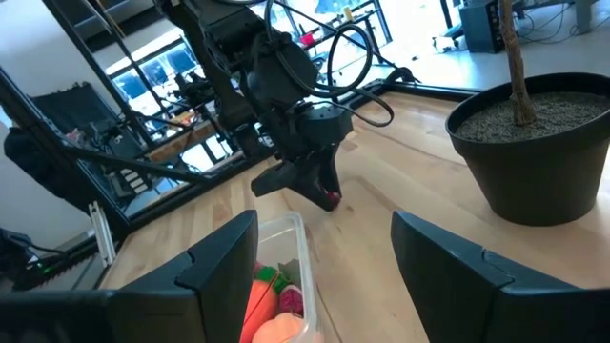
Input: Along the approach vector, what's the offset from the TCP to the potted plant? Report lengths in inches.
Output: Roughly 4.5 in.
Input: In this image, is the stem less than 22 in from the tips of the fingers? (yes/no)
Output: yes
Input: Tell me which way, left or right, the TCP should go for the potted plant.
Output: Easy: right.
